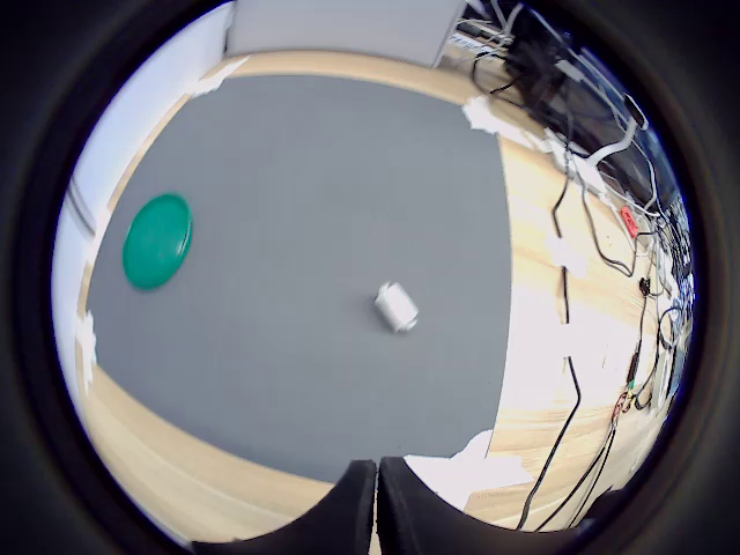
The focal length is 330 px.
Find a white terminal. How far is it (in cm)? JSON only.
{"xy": [394, 303], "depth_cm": 19.6}
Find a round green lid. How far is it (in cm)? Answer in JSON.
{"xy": [157, 239], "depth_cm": 19.8}
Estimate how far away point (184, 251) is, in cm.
19.9
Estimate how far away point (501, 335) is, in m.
0.223
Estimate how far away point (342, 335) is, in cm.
20.5
